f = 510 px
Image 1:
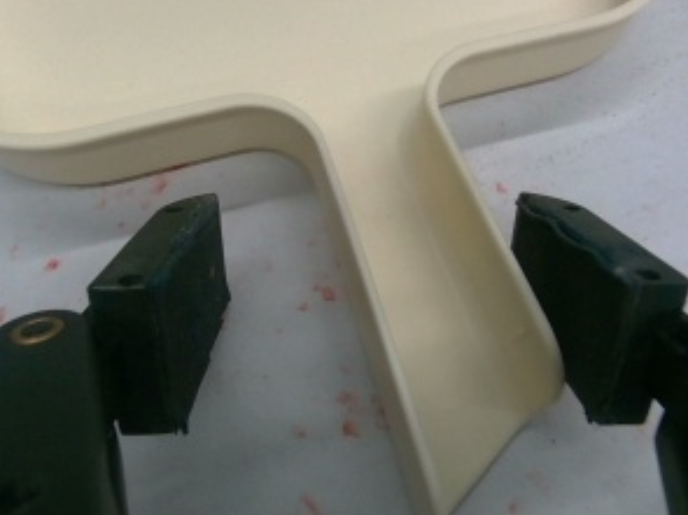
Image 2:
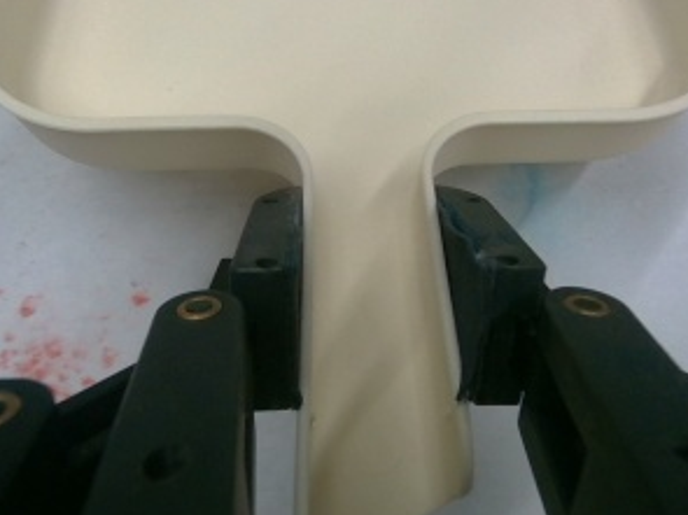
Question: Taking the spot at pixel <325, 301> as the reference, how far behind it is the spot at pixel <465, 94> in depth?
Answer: Approximately 0.022 m

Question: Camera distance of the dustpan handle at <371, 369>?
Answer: Approximately 0.102 m

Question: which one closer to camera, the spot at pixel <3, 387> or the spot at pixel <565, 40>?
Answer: The spot at pixel <3, 387>

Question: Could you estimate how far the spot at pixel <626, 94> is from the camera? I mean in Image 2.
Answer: Approximately 0.131 m

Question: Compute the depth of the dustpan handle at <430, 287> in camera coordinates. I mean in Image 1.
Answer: Approximately 0.106 m

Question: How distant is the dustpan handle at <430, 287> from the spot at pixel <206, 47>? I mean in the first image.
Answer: Approximately 0.083 m

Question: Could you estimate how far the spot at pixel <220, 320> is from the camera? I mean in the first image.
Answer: Approximately 0.101 m

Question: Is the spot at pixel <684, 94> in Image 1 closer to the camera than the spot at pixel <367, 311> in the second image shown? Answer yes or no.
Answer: No

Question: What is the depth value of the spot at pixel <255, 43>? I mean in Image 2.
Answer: Approximately 0.135 m

